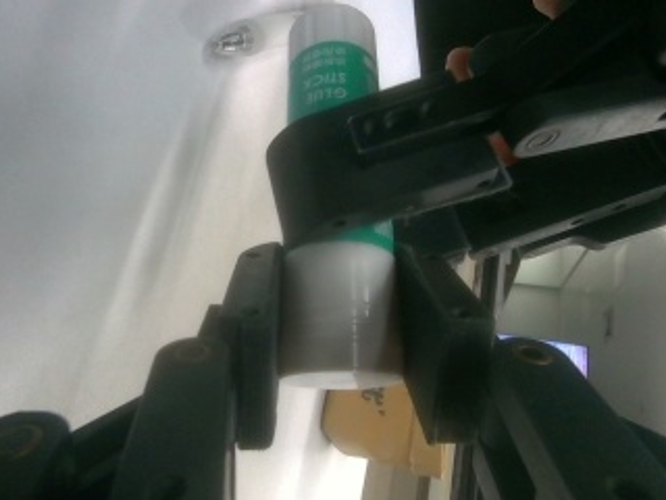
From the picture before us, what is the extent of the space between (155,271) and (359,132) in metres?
0.079

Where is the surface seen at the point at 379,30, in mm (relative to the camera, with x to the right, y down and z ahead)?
(34, -165, 343)

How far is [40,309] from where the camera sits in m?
0.089

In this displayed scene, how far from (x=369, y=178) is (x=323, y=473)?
29.6cm

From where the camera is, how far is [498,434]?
0.214 ft

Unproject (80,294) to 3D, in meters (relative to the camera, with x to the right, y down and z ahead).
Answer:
(-0.058, 0.010, 0.098)

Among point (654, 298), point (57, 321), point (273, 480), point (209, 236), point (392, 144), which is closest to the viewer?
point (392, 144)

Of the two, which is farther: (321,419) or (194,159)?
(321,419)

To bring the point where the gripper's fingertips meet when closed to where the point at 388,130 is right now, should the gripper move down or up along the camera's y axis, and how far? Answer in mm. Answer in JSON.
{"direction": "up", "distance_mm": 25}

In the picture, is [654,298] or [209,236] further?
[654,298]

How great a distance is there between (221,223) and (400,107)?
0.096m

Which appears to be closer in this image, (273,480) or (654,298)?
(273,480)

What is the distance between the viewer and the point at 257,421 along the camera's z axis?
2.69 inches

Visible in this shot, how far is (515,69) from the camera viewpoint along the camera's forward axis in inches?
2.80

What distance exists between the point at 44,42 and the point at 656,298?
3.773m

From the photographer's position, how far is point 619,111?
72 mm

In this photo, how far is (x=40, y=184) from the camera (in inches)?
3.40

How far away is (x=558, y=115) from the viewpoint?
0.231 feet

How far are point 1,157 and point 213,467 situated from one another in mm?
70

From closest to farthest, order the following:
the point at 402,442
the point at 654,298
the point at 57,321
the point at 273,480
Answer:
the point at 57,321 < the point at 273,480 < the point at 402,442 < the point at 654,298

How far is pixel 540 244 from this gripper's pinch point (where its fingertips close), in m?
0.062

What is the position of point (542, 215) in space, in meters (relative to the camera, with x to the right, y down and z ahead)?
(0.054, -0.009, 0.122)

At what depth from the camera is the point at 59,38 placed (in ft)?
0.286

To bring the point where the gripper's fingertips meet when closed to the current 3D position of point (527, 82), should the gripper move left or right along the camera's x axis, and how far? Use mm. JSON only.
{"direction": "right", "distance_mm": 29}

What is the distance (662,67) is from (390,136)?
1.54 inches

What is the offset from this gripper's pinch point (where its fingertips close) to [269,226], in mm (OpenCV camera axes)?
(-27, -17, 79)

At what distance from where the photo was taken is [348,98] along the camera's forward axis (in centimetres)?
9.3
